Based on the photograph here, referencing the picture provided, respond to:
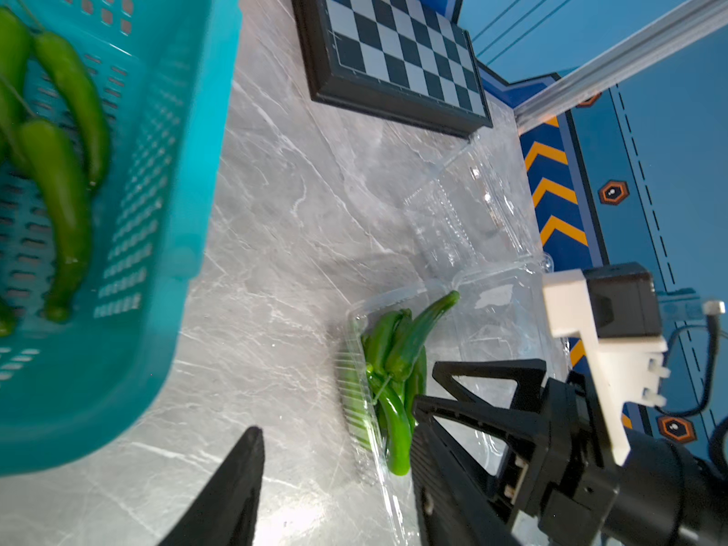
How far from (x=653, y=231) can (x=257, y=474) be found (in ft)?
2.459

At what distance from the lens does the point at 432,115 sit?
411 mm

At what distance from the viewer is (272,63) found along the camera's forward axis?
0.293m

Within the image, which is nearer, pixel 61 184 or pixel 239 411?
pixel 61 184

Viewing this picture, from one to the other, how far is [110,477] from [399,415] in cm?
19.3

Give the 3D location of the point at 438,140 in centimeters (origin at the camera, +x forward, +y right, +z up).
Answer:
(46.1, 10.8, 18.5)

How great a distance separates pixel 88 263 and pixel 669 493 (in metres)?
0.335

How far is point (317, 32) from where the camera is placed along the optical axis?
300mm

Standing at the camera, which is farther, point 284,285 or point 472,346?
point 472,346

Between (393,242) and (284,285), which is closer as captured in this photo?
(284,285)

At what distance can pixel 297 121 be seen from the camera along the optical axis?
0.300 m

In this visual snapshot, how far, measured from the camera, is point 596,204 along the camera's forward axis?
2.132ft

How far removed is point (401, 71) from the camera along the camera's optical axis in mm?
367

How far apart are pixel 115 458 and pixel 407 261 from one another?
30.1cm

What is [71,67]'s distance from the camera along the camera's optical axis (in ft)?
0.542

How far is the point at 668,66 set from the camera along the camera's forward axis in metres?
0.583

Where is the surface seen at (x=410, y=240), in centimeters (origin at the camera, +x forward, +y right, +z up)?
(37.7, 5.4, 3.7)

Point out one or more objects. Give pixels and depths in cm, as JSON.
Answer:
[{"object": "teal basket", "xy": [177, 142], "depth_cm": 13.0}]
